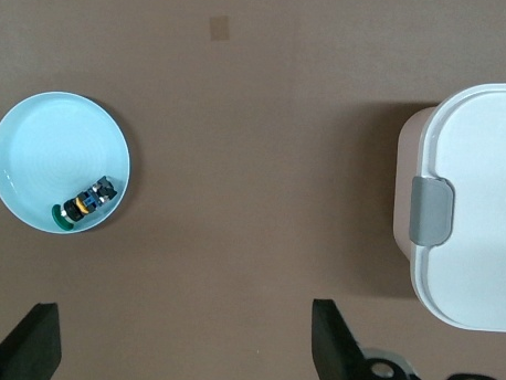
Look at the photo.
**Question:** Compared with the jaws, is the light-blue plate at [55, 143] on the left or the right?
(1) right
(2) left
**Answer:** (2) left

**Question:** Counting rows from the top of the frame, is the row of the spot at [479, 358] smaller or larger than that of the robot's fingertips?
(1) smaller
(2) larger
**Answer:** (2) larger

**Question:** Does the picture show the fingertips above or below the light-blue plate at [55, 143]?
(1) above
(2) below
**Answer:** (2) below

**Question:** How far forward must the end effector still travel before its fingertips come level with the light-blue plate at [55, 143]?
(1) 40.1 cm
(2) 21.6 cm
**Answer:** (1) 40.1 cm

